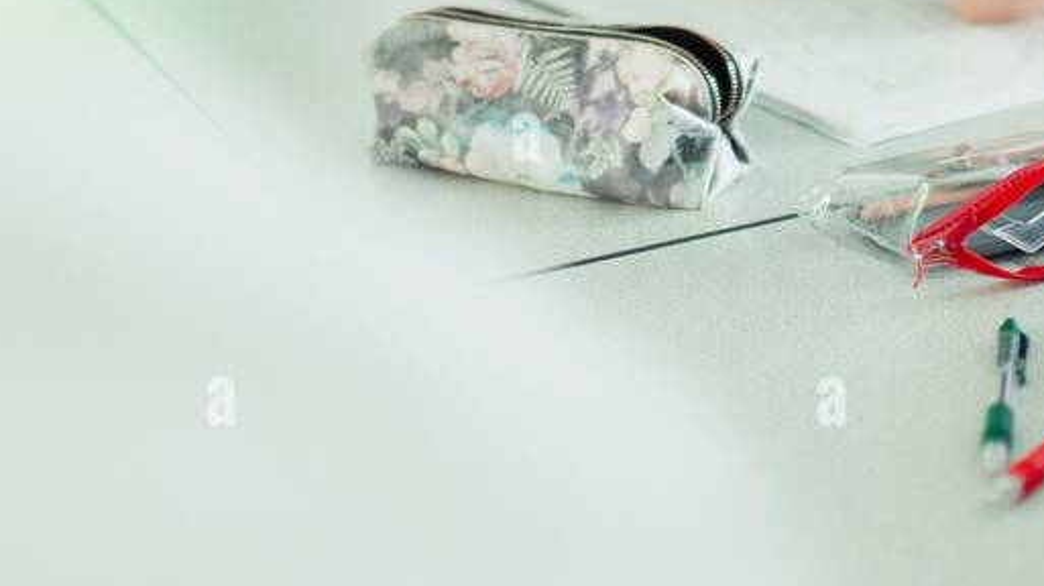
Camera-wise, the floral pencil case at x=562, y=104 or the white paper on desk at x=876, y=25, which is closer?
The floral pencil case, by the look of it.

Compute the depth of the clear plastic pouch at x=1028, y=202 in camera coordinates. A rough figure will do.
I'd estimate 1.7 meters.

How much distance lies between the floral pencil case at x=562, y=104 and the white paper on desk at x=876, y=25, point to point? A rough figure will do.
Straight line: 0.3 meters.

